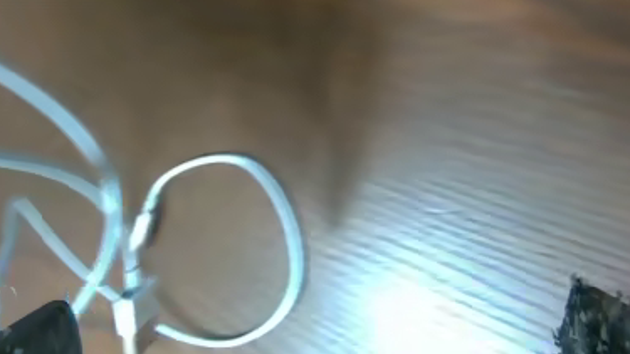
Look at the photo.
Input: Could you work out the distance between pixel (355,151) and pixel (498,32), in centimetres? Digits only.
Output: 6.7
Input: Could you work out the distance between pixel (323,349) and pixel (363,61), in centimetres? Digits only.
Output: 12.0
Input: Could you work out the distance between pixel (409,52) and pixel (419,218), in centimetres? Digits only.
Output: 6.1
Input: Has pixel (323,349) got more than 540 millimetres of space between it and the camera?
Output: No.
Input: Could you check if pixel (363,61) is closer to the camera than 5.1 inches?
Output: No.
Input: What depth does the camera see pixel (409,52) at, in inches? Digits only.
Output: 7.8
